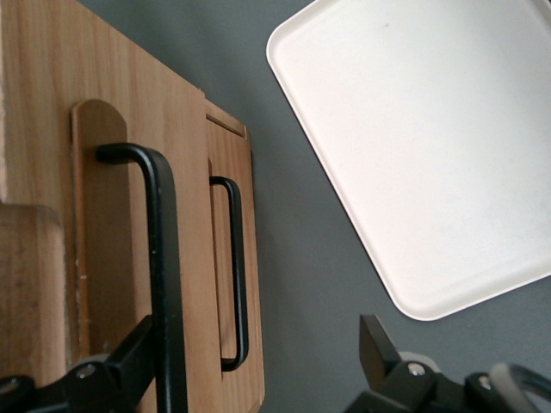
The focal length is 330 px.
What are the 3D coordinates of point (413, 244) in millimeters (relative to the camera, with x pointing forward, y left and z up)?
(367, -149, -42)

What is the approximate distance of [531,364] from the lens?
0.336m

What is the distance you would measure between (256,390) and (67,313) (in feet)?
0.991

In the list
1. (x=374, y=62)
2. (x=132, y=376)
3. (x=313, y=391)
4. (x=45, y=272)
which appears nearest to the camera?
(x=132, y=376)

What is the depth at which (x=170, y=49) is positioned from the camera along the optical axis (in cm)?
46.0

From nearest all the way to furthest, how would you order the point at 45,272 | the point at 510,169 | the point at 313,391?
the point at 45,272
the point at 510,169
the point at 313,391

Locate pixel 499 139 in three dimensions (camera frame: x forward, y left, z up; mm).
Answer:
(341, -229, 70)

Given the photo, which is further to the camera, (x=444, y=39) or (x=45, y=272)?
(x=444, y=39)

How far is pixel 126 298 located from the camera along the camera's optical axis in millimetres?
170

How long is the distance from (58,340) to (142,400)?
5.5 cm

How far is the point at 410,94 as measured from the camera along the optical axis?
0.367 meters

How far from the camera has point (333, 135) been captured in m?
0.393

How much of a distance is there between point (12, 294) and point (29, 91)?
0.082 meters

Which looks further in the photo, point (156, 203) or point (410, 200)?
point (410, 200)

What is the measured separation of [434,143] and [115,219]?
326 millimetres

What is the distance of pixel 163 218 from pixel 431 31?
1.194 ft

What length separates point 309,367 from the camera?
0.405 m

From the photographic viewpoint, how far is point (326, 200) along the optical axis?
398mm

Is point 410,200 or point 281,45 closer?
point 410,200

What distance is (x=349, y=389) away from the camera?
391 mm

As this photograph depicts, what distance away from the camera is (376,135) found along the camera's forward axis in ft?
1.242

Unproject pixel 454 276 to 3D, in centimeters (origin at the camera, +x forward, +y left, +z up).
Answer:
(35.5, -18.8, -7.5)

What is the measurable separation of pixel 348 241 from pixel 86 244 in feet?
0.968
